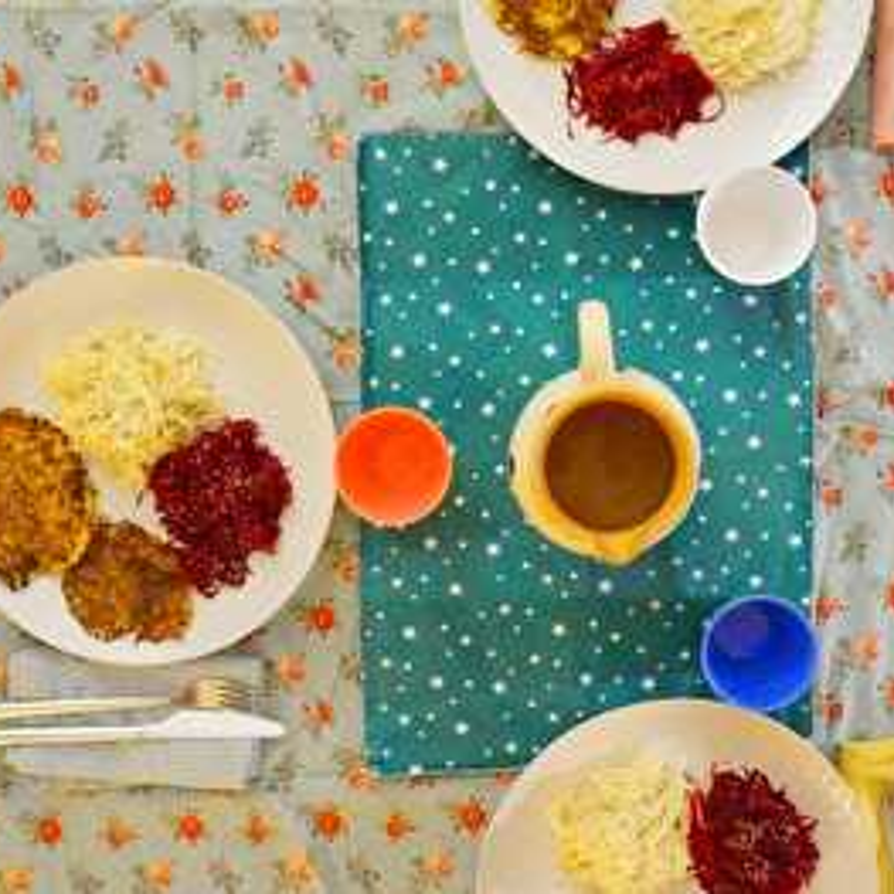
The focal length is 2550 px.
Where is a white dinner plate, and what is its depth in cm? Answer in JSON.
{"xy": [239, 385], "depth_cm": 173.0}
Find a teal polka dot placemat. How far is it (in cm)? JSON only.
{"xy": [477, 365], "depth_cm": 175.9}
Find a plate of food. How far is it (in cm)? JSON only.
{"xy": [134, 460], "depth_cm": 169.2}
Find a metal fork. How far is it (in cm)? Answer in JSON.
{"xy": [110, 705], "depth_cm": 172.0}
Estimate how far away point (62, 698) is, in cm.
173.3
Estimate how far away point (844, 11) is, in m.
1.737
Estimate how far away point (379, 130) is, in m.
1.766
